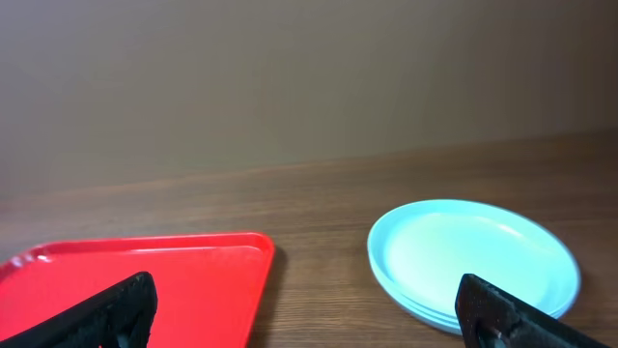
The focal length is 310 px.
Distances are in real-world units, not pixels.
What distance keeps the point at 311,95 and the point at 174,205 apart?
0.312 meters

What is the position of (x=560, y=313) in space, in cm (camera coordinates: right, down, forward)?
(20.1, 11.1, 24.5)

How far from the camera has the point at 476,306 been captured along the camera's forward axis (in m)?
0.084

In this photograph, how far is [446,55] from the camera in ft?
1.681

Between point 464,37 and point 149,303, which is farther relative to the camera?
point 464,37

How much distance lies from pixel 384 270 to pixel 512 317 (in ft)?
0.870

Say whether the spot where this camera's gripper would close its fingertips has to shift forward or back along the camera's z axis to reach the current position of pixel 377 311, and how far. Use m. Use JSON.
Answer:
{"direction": "forward", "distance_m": 0.199}

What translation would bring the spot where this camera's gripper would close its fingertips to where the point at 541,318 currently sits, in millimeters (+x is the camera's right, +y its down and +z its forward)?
(50, -4, -29)

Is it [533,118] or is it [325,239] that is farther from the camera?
[533,118]

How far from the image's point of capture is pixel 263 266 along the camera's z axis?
1.215 ft

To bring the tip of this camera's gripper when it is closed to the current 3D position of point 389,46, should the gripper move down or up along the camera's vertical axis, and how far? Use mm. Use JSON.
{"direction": "up", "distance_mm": 242}

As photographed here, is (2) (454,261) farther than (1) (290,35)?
No

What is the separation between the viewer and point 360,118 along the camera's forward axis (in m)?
0.573

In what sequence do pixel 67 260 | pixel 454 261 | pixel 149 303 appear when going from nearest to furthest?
pixel 149 303
pixel 454 261
pixel 67 260

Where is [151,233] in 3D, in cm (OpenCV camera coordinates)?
(-23.9, 9.3, 48.1)

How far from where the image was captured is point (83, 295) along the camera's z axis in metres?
0.375

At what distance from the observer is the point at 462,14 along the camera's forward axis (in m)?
0.484

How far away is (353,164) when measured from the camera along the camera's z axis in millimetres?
584

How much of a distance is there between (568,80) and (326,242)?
0.486m

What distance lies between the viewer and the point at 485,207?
14.78 inches

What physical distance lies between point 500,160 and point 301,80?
1.175 ft

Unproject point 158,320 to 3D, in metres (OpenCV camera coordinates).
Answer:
(-0.154, 0.154, 0.324)

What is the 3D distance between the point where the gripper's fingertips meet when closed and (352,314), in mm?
229

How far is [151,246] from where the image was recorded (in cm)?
44.0

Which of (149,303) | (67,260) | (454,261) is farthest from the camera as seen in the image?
(67,260)

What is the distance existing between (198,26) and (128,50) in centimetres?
14.1

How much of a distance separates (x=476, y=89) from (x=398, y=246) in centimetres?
34.2
